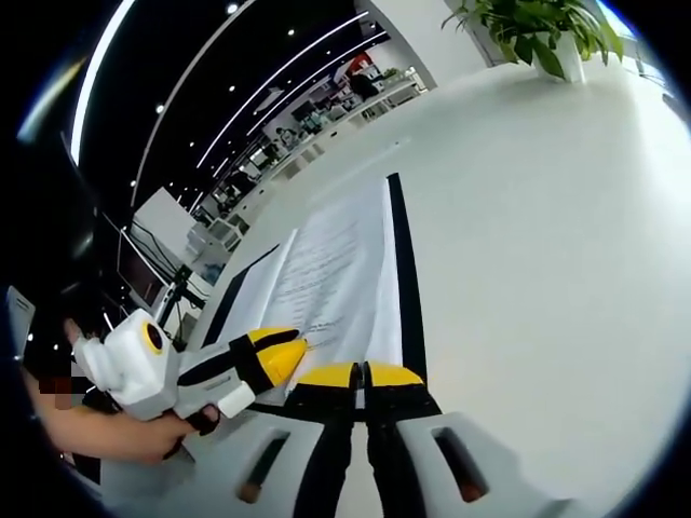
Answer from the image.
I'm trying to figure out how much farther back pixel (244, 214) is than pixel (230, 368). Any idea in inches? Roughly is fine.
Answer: approx. 100 inches
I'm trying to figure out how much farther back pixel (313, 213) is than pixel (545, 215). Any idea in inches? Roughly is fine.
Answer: approx. 13 inches
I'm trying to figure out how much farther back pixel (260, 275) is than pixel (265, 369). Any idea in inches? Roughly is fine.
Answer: approx. 10 inches
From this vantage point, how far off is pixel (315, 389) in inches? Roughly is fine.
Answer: approx. 3 inches
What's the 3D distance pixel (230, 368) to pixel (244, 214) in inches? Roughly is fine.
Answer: approx. 117 inches
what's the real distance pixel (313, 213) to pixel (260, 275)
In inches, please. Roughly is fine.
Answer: approx. 6 inches
